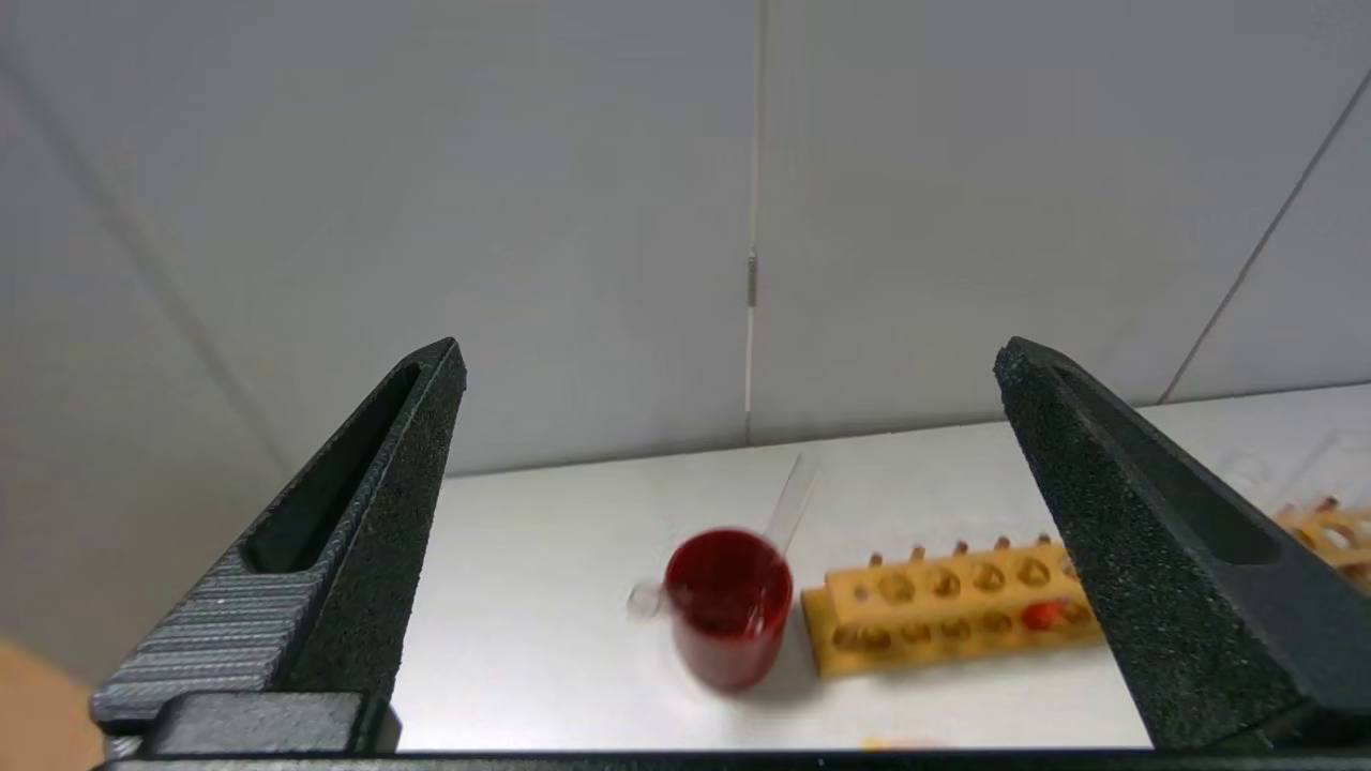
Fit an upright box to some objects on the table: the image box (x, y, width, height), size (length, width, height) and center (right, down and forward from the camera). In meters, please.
1. red cup: [663, 529, 130, 162], [0.083, 0.081, 0.092], [0.031, 0.160, 0.481] m

